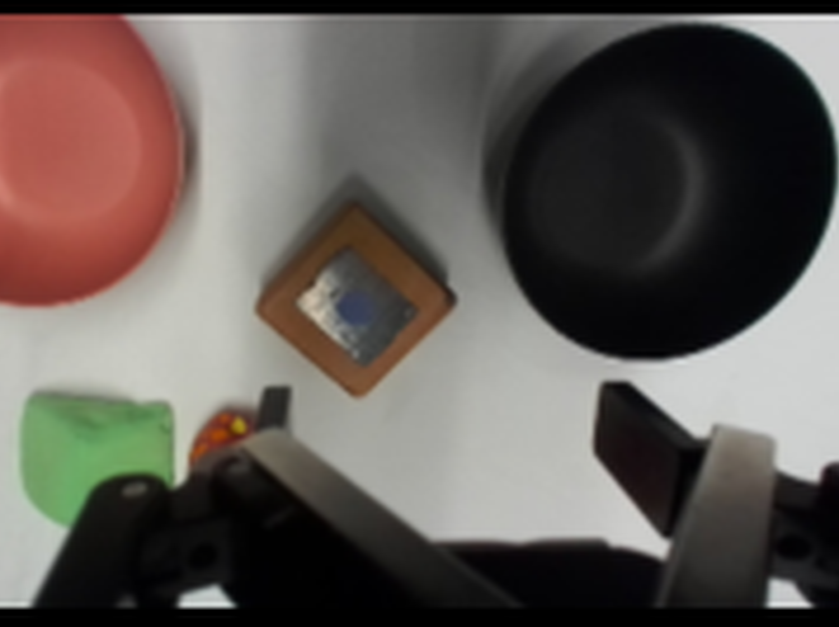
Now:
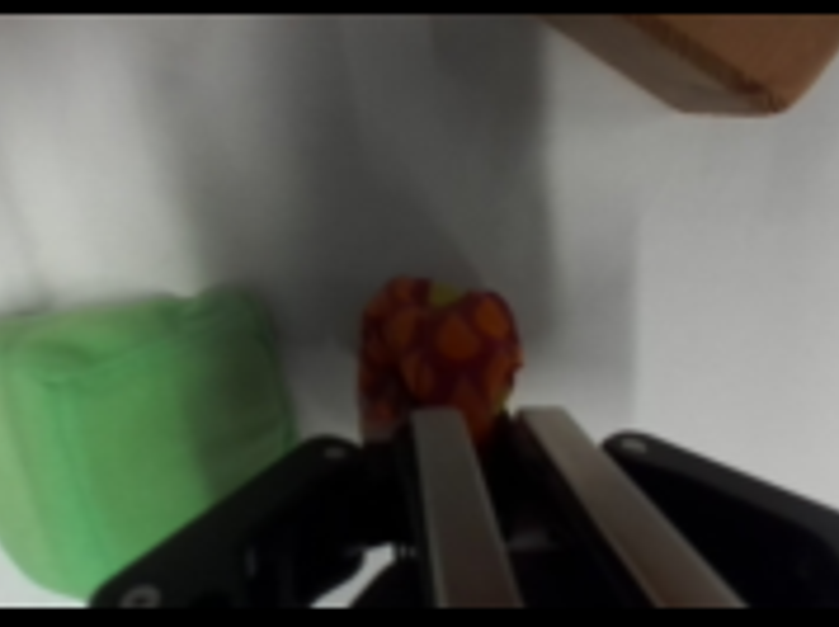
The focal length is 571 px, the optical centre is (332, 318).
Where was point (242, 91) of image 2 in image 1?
[181, 332]
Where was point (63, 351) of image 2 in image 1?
[85, 421]
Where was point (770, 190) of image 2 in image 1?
[383, 415]
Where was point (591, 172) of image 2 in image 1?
[313, 392]
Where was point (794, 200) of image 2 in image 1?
[392, 420]
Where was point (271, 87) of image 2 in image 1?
[192, 333]
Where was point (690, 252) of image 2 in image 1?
[351, 431]
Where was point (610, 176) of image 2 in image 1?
[321, 395]
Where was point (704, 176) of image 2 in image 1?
[358, 404]
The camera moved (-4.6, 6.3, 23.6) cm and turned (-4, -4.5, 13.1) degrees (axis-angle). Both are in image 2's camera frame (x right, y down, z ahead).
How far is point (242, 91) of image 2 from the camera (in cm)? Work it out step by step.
Match in image 1: (181, 332)
Lens distortion: small
With the camera's turn undone = (181, 332) rotated by (4, 4.5, -13.1) degrees = (230, 321)
Disparity in y = 321 - 91 = 230 px
Pixels from centre = 321 - 318 = 3 px
Depth = (focal length * move down - pixels from centre * move ahead) / disparity = (571 * 6.3 - 3 * 23.6) / 230 = (3597.3 - 70.8) / 230 = 3526.5 / 230 = 15.3 cm
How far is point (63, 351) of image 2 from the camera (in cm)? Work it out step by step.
Match in image 1: (85, 421)
Lens distortion: small
With the camera's turn undone = (85, 421) rotated by (4, 4.5, -13.1) degrees = (163, 424)
Disparity in x = 163 - 63 = 100 px
Pixels from centre = 163 - 332 = -169 px
Depth = (focal length * move right - pixels from centre * move ahead) / disparity = (571 * (-4.6) - (-169) * 23.6) / 100 = (-2626.6 - (-3988.4)) / 100 = 1361.8 / 100 = 13.6 cm
